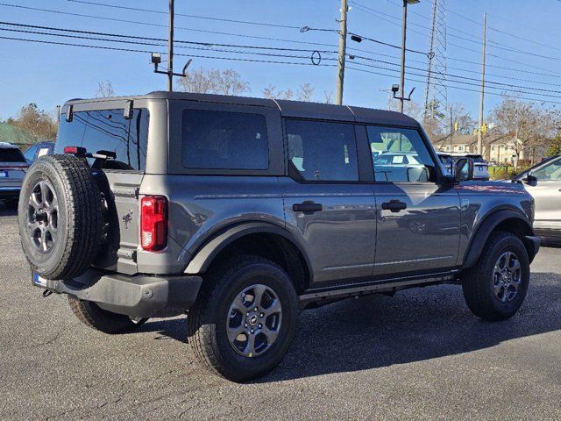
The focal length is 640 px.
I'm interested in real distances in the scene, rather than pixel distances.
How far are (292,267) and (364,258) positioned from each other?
0.67m

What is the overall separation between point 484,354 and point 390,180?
1617 millimetres

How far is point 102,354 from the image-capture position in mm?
4910

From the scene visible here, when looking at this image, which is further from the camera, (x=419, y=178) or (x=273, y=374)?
(x=419, y=178)

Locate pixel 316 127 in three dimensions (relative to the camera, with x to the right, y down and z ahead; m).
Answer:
(0.29, -0.66, 5.04)

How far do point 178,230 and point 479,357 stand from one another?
2.67 metres

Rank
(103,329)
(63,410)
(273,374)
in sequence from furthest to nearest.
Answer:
(103,329), (273,374), (63,410)

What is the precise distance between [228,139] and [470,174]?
246 cm

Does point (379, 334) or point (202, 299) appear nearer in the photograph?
point (202, 299)

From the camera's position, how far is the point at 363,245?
5.07 m

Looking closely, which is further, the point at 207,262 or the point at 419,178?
the point at 419,178

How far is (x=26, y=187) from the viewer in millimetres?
4473

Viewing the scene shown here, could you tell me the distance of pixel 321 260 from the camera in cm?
483

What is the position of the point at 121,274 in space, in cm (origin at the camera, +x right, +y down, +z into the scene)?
(-106, 42, 423)

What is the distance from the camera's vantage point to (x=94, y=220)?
407 cm

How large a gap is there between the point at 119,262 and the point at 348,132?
84.9 inches

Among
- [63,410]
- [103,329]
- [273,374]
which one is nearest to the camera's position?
[63,410]

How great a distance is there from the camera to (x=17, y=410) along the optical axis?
3801 mm

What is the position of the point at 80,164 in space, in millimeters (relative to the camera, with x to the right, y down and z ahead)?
(-1318, -303, 4188)

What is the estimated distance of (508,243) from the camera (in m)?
6.20

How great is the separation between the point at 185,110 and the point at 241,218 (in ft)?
2.69

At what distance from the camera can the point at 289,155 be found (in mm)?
4777

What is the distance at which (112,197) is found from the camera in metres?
4.22
